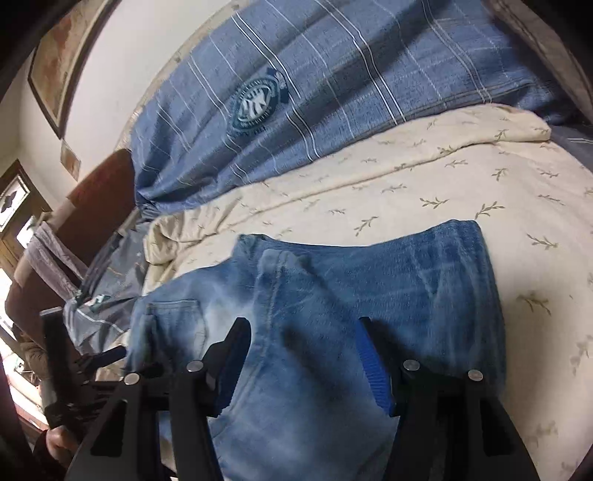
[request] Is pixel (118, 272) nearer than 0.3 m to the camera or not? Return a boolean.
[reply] False
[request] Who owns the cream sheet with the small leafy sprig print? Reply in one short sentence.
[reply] The photo can't show who owns the sheet.
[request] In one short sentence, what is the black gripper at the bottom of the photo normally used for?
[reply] It is normally used for grasping and moving objects.
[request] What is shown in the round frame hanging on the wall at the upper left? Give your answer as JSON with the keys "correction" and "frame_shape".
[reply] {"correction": "The frame at the upper left is not round; it has straight sides and a corner.", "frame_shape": "rectangular"}
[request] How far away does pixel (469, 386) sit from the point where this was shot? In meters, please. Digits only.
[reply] 0.055
